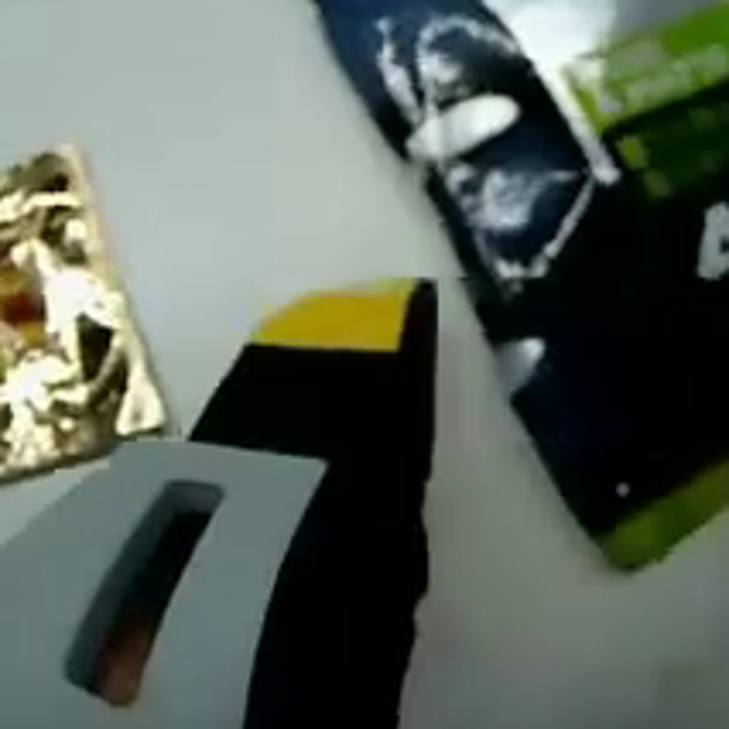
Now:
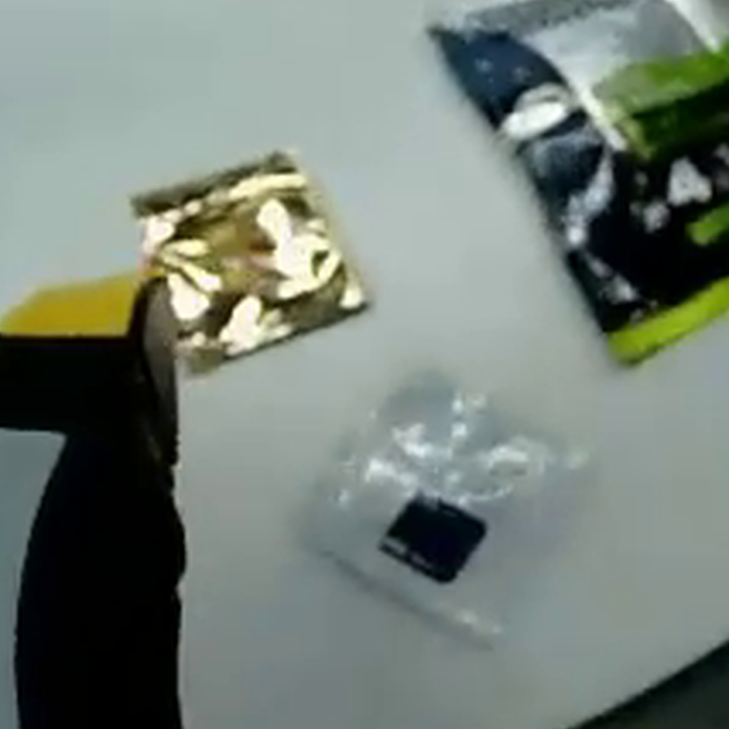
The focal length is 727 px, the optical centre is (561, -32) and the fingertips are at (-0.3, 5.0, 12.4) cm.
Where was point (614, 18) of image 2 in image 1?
out of view
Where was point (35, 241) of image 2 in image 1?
out of view
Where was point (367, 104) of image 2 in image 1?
[201, 76]
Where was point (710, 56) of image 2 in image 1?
out of view
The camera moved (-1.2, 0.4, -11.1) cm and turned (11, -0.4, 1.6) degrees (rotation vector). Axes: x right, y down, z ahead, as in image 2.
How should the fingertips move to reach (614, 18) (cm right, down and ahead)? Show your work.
Same point in image 1: out of view, so can't triangulate
Estimated depth ≈ 29.8 cm
Right of the camera = (x - centre x) · depth / focal length = (614 - 561) · 29.8 / 727 = 2.2 cm
Down from the camera = (y - centre y) · depth / focal length = (18 - (-32)) · 29.8 / 727 = 2.0 cm
From the fingertips = (right, down, depth) - fingertips = (2.2, 2.0, 29.8) - (-0.3, 5.0, 12.4) = (2.5, -3.0, 17.4) cm
If I closed now, would that point be between the fingertips? no
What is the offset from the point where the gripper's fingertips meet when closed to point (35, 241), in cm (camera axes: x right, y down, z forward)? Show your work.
Same point in image 1: out of view, so can't triangulate
Estimated depth ≈ 18.3 cm
Right of the camera ≈ -17.6 cm
Down from the camera ≈ 9.1 cm
From the fingertips = (right, down, depth) - fingertips = (-17.6, 9.1, 18.3) - (-0.3, 5.0, 12.4) = (-17.3, 4.1, 5.9) cm
If I closed now, would that point be between the fingertips? no
